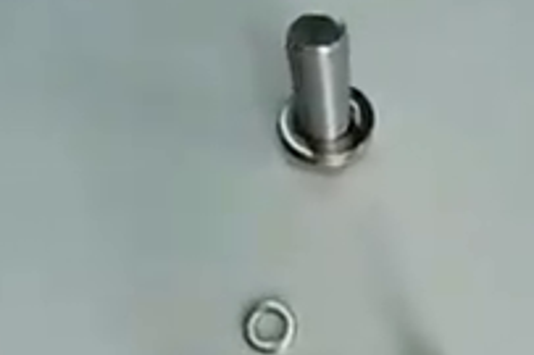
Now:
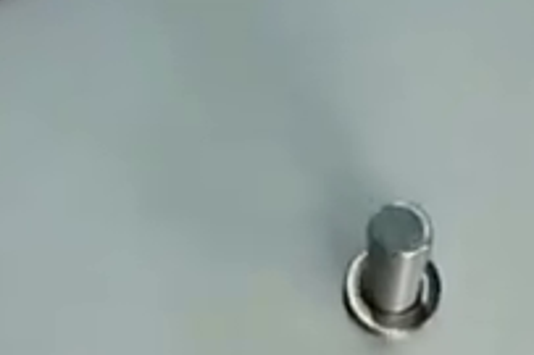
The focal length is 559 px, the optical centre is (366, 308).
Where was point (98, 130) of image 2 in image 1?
[39, 54]
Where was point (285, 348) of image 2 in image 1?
[229, 199]
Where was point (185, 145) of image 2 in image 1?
[120, 48]
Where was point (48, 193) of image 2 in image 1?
out of view
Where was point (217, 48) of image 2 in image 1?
out of view
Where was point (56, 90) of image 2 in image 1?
out of view
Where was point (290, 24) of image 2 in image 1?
out of view
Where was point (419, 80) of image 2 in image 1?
out of view
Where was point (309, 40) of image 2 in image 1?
out of view
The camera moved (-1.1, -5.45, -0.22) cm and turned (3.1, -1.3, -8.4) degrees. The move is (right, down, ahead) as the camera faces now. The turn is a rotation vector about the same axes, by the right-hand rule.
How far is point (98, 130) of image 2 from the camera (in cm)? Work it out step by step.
In image 1: (39, 54)
Lens distortion: too large to triangulate
Depth by eye ≈ 24.9 cm
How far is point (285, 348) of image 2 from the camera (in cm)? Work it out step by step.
In image 1: (229, 199)
Lens distortion: too large to triangulate
Depth by eye ≈ 21.8 cm
